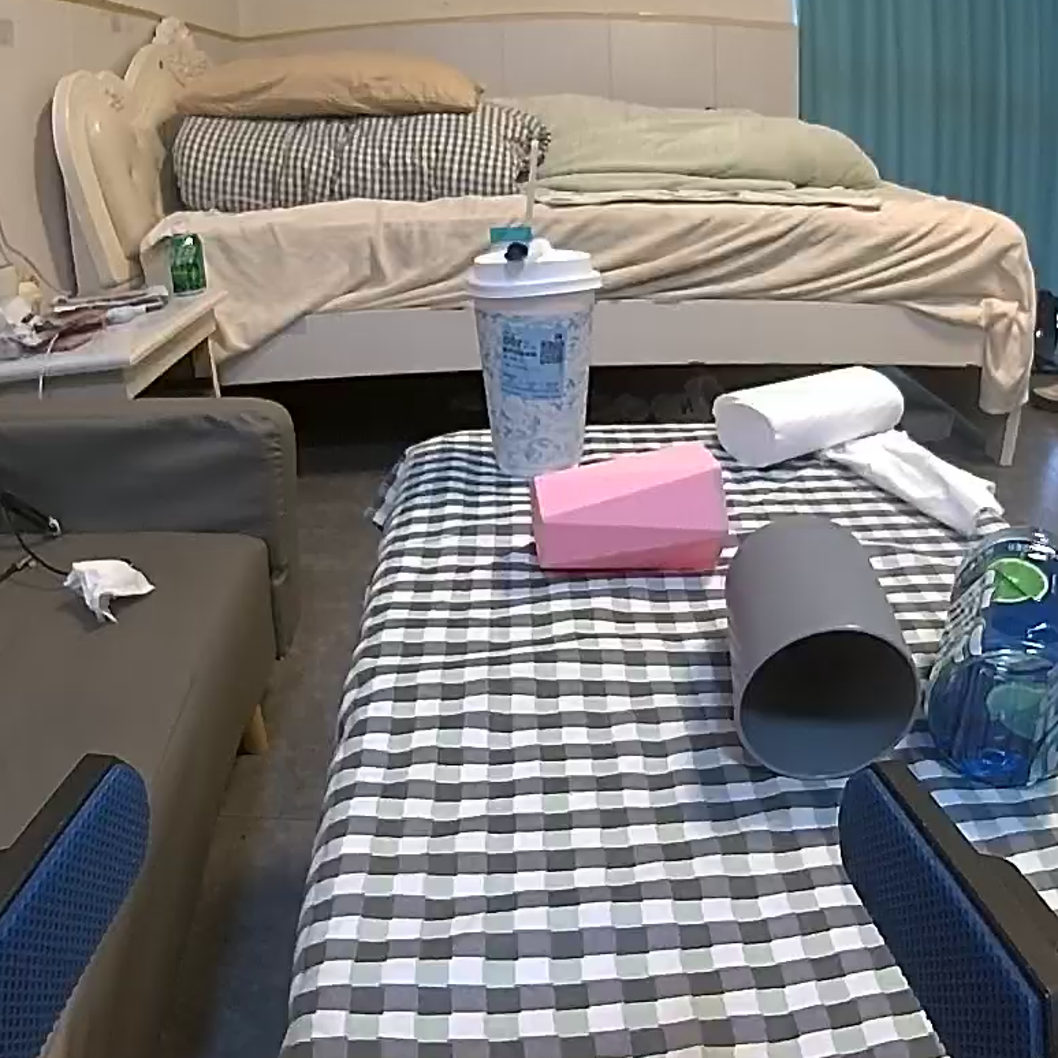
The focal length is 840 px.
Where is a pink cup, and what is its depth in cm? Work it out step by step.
Location: (630, 510)
Endpoints: (533, 508), (726, 508)
Size in pixels = 726 - 533 = 193 px
Actual size: about 10.0 cm
Distance from the camera = focal length * actual size / size in pixels = 840 * 10.0 / 193 = 43.5 cm
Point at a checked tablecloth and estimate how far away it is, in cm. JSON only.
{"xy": [593, 957], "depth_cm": 23.4}
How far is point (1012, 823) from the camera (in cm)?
25.9
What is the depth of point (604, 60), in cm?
278.6
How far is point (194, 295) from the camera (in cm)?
148.8
